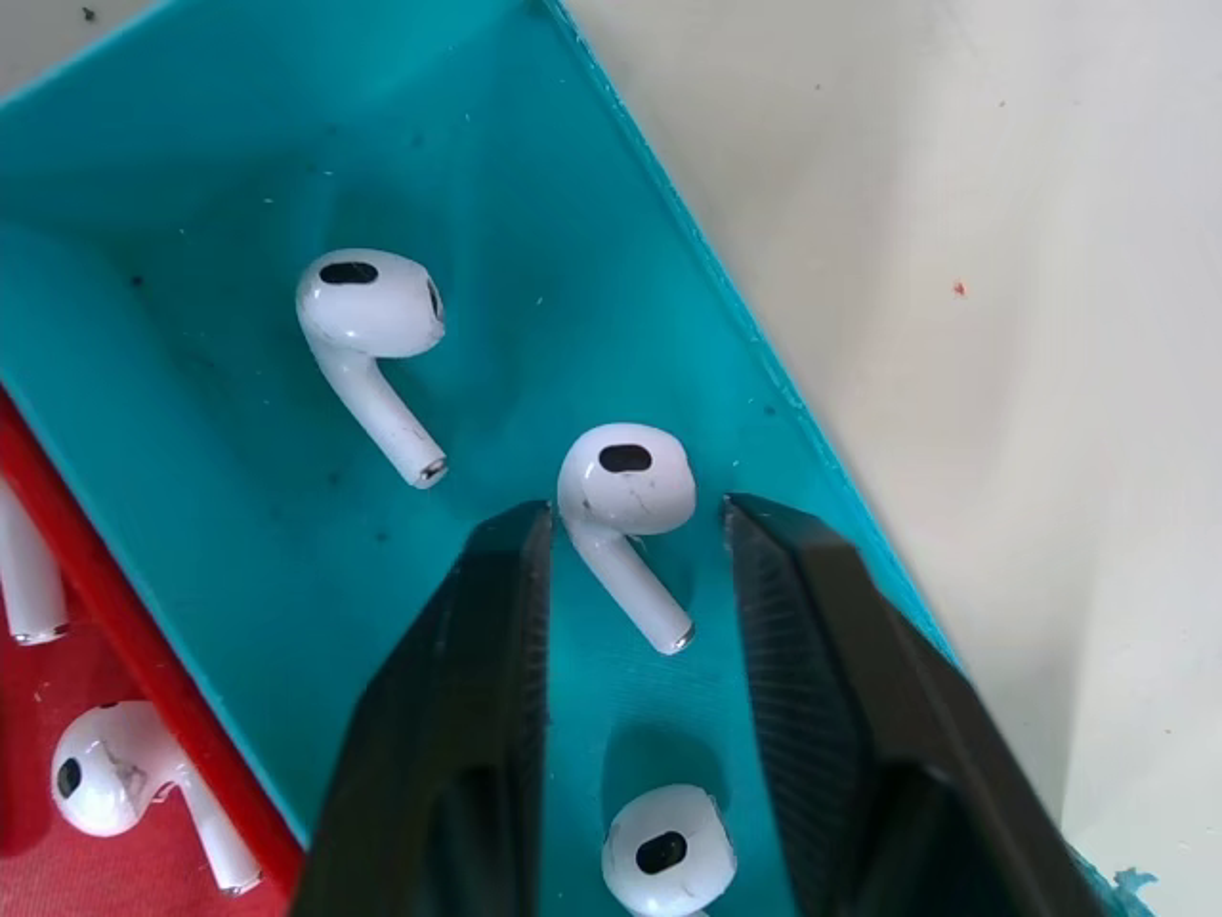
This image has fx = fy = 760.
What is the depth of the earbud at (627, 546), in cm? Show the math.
Actual size ~ 2.7 cm
Opposite edges: (627, 423), (627, 614)
Apparent size = 614 - 423 = 191 px
Distance = focal length * actual size / apparent size = 760 * 2.7 / 191 = 10.7 cm
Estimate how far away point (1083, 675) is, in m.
0.12
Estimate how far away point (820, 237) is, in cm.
11.5
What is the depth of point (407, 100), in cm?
11.1
